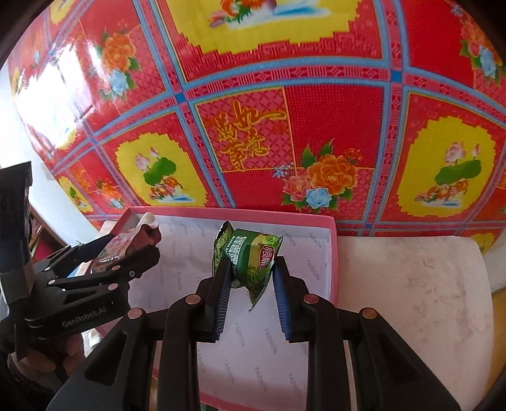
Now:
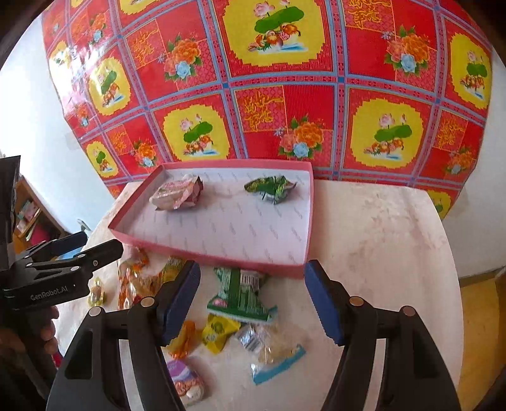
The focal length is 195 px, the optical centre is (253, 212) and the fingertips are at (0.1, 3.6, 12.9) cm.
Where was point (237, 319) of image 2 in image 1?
out of view
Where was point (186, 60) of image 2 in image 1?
[119, 66]
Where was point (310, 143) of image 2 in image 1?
[335, 188]
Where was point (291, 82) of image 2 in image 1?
[300, 80]
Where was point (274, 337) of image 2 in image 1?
out of view
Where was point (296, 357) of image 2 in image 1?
out of view
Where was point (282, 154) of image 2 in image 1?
[289, 203]
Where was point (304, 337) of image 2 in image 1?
out of view
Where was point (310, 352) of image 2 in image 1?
out of view
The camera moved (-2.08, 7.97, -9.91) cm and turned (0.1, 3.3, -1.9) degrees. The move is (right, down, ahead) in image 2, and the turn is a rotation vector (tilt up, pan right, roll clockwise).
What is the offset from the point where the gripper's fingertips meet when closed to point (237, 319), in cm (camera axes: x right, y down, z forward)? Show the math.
Same point in image 1: out of view, so can't triangulate
Depth by eye ~ 14.5 cm
Right of the camera ~ -1.4 cm
Down from the camera ~ 9.0 cm
Offset = (right, down, depth) - fingertips = (-1.4, 9.0, 14.5) - (0.1, 3.6, 12.9) = (-1.5, 5.4, 1.6) cm
Would the fingertips close on that exact spot? no
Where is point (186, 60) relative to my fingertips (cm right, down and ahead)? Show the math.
Same point in image 1: (119, 66)
Lens distortion: too large to triangulate
Depth by eye ~ 18.8 cm
Right of the camera ~ -8.9 cm
Down from the camera ~ -20.1 cm
Offset = (right, down, depth) - fingertips = (-8.9, -20.1, 18.8) - (0.1, 3.6, 12.9) = (-9.0, -23.7, 5.9) cm
Would the fingertips close on that exact spot? no
